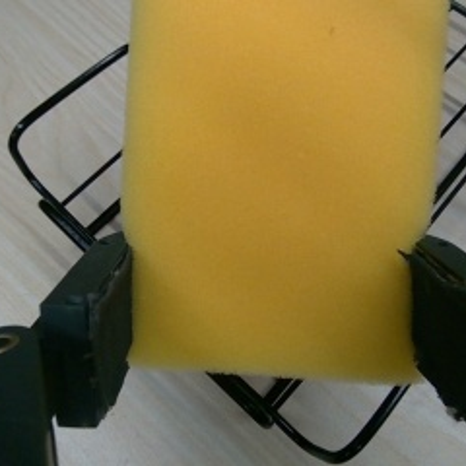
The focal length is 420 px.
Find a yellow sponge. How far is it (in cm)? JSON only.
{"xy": [284, 117], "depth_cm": 9.0}
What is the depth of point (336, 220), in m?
0.091
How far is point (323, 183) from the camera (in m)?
0.091
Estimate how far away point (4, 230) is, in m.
0.192
